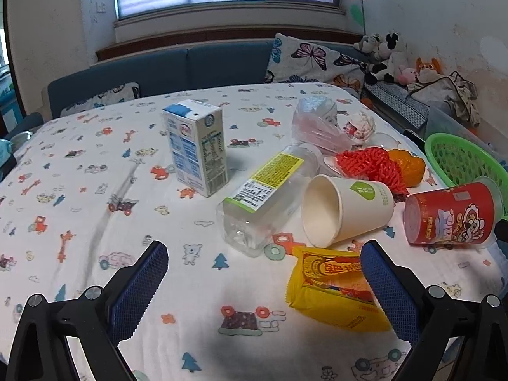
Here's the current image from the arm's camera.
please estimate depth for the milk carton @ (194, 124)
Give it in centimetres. The camera sees the milk carton @ (194, 124) at a depth of 23.4 cm.
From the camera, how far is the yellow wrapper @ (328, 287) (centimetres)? The yellow wrapper @ (328, 287) has a depth from the camera of 16.0 cm.
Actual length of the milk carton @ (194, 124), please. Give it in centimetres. Lengthwise, the milk carton @ (194, 124) comes in at around 12.0 cm.
